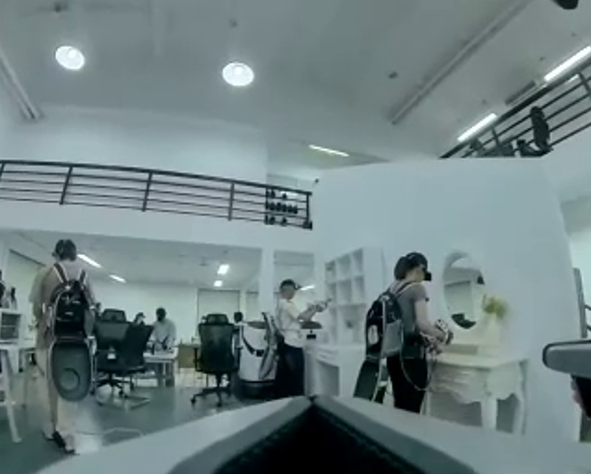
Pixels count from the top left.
Guess how far the point at column 521, row 331 is from the lens. In m, please. Answer: 1.53m from the camera.
For the point at column 255, row 86 and the point at column 458, row 237, which is farther from the camera? Answer: That's the point at column 255, row 86.
What's nearer the camera in this picture, the point at column 493, row 370 or the point at column 205, row 233? Answer: The point at column 493, row 370.
How far from the camera would you say the point at column 95, row 398 is? In m, please. Answer: Maybe 2.80m.
Please determine how far apart the point at column 521, row 331 and the point at column 420, row 21 are. In m, please. Answer: roughly 5.45m
Find the depth of the point at column 420, row 21. In m, please. Answer: Roughly 4.27m from the viewpoint.
Please give distance of the point at column 205, row 233 from the point at column 95, row 398. In m, please. Answer: Somewhere around 3.03m.
